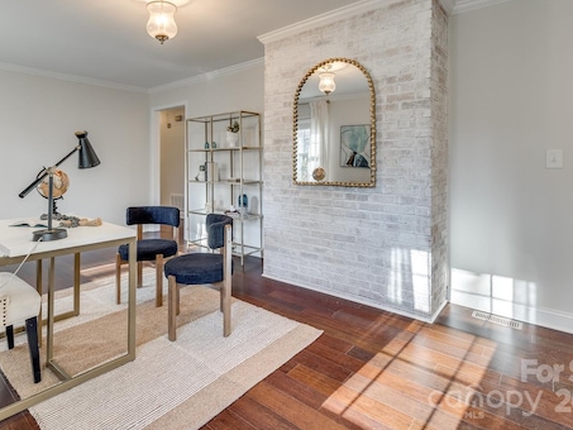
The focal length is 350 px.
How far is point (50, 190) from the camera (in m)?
2.008
